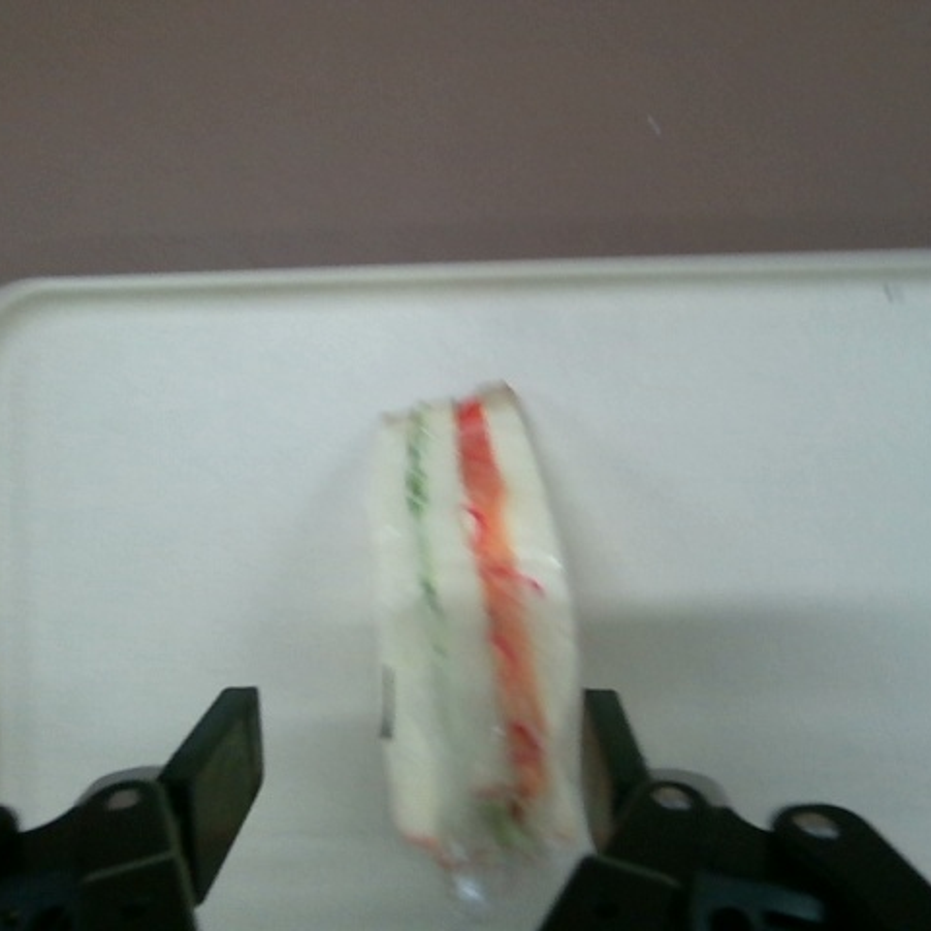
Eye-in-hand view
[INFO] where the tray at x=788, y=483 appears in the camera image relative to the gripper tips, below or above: above
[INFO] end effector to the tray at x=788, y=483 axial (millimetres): 97
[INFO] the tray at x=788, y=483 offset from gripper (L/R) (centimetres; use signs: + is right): +12
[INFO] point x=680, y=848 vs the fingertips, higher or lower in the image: lower
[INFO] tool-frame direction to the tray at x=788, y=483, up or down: up
